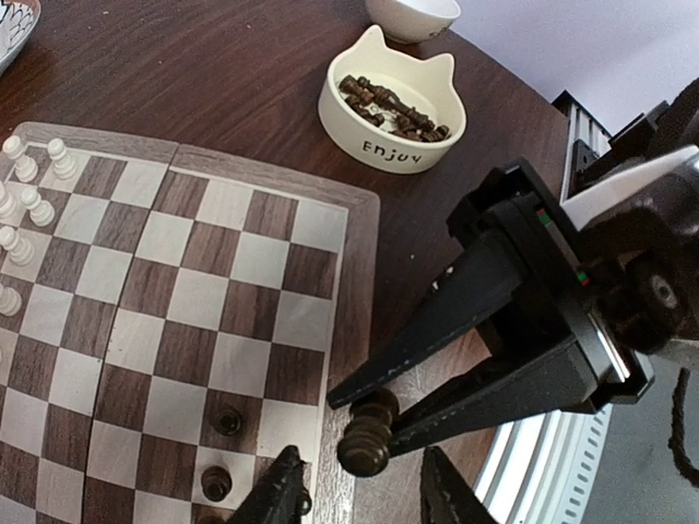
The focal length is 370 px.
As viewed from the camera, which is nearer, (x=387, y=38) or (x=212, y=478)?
(x=212, y=478)

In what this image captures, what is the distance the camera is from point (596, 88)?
45.3 cm

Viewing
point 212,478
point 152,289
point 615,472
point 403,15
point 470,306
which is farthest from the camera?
point 403,15

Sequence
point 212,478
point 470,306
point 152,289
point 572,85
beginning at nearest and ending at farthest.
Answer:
point 470,306 → point 212,478 → point 152,289 → point 572,85

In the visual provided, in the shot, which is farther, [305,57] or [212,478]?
[305,57]

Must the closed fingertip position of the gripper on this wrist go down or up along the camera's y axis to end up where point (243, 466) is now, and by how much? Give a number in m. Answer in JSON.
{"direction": "down", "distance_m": 0.045}

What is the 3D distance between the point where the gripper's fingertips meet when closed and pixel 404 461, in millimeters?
139

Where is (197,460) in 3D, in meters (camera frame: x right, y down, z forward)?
(-0.081, 0.093, 0.155)

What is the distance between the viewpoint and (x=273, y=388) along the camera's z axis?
18.2 cm

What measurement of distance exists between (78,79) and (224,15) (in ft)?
0.559

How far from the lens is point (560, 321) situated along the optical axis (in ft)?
0.343

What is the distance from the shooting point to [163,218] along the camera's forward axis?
0.636ft

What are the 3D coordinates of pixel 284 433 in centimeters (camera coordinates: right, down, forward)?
(-3.9, 8.3, 17.5)

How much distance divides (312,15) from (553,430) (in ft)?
1.607

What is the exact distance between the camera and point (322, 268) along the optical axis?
0.217 meters

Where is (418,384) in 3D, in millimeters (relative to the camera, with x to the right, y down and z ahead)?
(39, 74, 234)

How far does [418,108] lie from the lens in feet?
1.066

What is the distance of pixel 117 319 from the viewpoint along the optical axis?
166mm

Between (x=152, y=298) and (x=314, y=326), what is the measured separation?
91mm

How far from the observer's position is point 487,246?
0.111 metres

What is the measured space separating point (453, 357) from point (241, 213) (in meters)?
0.172

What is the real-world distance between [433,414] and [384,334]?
131 millimetres

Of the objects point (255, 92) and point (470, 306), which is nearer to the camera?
point (470, 306)

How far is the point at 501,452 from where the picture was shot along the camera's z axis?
23.5cm

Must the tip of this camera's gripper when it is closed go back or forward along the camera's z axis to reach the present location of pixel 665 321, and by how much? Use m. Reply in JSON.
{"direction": "back", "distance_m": 0.035}

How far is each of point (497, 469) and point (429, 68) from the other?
34.8 cm

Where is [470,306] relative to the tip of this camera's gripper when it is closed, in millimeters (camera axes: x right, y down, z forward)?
(33, -43, 17)
